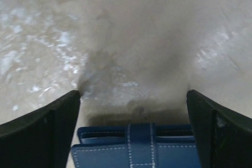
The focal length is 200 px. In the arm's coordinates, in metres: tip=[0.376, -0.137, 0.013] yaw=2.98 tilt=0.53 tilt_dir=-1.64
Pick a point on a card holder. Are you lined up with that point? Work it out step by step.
Card holder: pixel (138, 165)
Spot straight below the gripper: (133, 92)
Offset right in the picture ~ 0.006 m
Offset up in the picture ~ -0.049 m
Picture right, in the arm's axes = (cos(yaw), sin(yaw)) = (cos(2.98), sin(2.98)) = (-0.987, 0.161)
Picture up, in the arm's axes = (-sin(yaw), cos(yaw)) = (-0.161, -0.987)
Move = offset right * picture right + offset up * picture up = 0.006 * (-0.987, 0.161) + (-0.049) * (-0.161, -0.987) = (0.002, 0.049) m
Goal = tip + move = (0.376, -0.137) + (0.002, 0.049) = (0.378, -0.088) m
Distance to move = sqrt(0.002**2 + 0.049**2) = 0.049 m
Lined up (within 0.02 m)? 0.049 >= 0.02, so no
